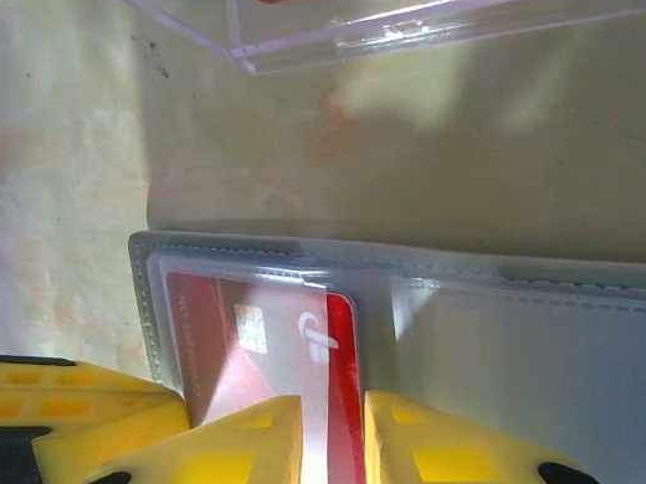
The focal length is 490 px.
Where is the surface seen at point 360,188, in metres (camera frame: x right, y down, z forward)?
(0.007, -0.011, 0.094)

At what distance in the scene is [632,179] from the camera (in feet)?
0.22

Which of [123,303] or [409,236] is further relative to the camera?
[123,303]

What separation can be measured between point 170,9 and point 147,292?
7.6 cm

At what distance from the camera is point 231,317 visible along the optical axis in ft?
0.35

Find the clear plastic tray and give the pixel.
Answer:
(184, 4)

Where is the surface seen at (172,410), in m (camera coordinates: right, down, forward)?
(-0.039, 0.043, 0.125)

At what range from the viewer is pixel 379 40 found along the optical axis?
3.28 inches

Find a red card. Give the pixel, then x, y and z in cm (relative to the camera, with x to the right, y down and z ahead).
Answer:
(339, 333), at (0.3, 1.7, 9.3)

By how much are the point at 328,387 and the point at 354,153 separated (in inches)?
1.86

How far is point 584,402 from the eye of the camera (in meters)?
0.08

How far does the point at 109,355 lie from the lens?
170 millimetres

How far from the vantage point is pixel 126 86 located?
4.95 inches

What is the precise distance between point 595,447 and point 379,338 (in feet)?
0.13

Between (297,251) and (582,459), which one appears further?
(297,251)

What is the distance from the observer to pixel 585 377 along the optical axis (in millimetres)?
78

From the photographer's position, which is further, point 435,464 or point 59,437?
point 59,437

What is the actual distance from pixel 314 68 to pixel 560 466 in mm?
76

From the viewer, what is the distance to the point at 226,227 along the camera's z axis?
119 millimetres
